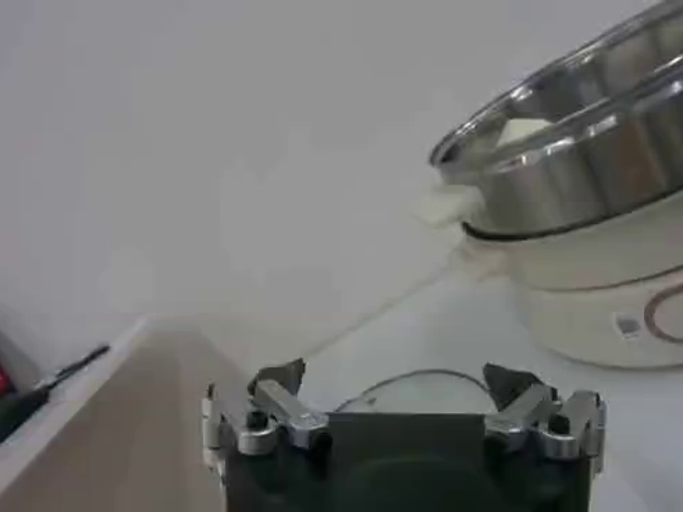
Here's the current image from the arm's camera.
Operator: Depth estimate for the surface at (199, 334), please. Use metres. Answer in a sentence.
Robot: Measured from the camera, the surface at (199, 334) is 0.778 m away.
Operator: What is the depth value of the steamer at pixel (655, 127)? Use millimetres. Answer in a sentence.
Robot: In this image, the depth of the steamer at pixel (655, 127) is roughly 254 mm.
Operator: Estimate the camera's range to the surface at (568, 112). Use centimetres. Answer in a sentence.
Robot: Looking through the camera, the surface at (568, 112) is about 48.7 cm away.
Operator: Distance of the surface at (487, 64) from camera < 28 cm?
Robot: no
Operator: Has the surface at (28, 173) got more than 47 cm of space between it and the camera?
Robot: yes
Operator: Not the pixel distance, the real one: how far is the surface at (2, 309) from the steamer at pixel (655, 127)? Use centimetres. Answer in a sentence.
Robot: The direct distance between the surface at (2, 309) and the steamer at pixel (655, 127) works out to 90.8 cm.
